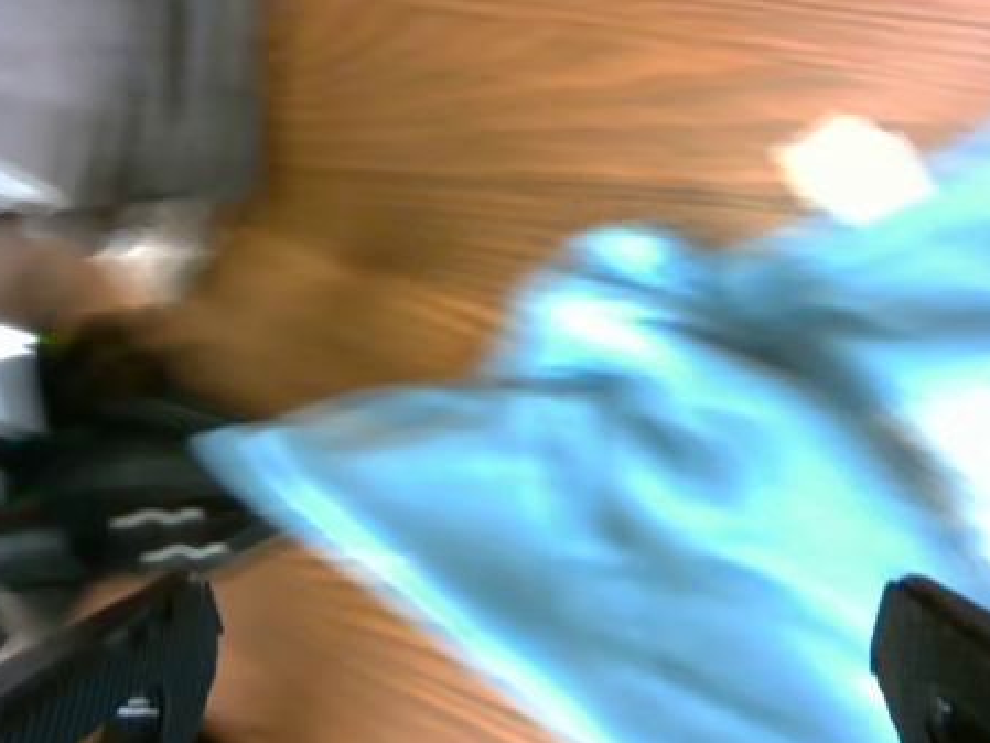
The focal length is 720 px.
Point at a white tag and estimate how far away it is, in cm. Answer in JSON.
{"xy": [852, 166], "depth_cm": 23.2}
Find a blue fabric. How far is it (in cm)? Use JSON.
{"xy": [794, 417], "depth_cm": 25.0}
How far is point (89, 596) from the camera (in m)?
0.226
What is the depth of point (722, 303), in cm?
26.0
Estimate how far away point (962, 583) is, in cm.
23.5
